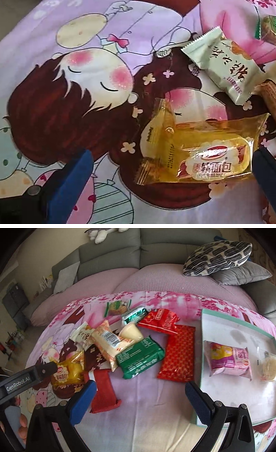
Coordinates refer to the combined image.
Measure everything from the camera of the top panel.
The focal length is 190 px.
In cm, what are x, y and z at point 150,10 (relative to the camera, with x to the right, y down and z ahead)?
(1.3, -13.4, 23.1)

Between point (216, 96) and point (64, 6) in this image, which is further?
point (64, 6)

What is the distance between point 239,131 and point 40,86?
0.685ft

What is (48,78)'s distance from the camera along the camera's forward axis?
206 millimetres

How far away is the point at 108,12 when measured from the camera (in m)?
0.234

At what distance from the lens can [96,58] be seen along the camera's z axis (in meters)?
0.210

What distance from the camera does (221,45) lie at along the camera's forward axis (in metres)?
0.195

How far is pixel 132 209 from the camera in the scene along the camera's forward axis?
0.157 metres

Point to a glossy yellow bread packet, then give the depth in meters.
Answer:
(203, 149), 0.129 meters

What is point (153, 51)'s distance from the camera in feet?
0.692

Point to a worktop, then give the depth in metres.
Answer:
(15,99), 0.198 metres

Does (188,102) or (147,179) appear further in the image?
(188,102)

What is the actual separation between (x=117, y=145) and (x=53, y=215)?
4.51 inches

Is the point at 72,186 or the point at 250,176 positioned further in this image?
the point at 250,176

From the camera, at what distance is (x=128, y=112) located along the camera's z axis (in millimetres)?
195

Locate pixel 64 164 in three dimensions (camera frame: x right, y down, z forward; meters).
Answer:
(-0.073, 0.051, 0.173)

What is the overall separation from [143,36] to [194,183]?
0.170m

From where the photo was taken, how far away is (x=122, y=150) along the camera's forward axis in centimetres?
17.9

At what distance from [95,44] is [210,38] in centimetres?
13.7
